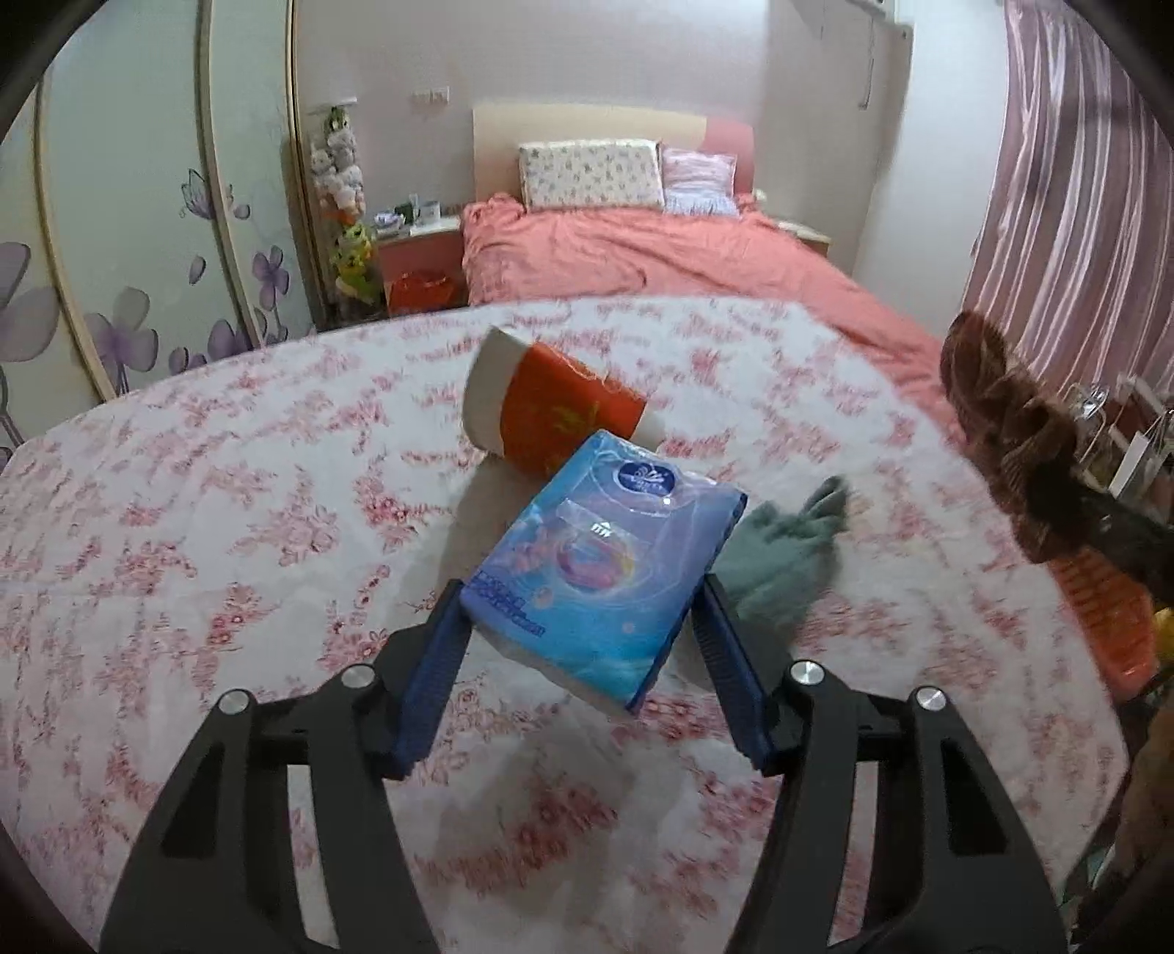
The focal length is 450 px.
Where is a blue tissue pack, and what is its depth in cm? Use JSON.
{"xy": [593, 577], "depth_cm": 10.6}
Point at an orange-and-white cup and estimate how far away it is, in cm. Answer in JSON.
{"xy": [536, 402], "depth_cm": 16.1}
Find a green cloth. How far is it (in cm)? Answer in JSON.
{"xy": [776, 564], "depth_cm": 17.4}
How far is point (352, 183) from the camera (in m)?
1.491
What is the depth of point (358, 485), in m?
0.224
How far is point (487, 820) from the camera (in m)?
0.119
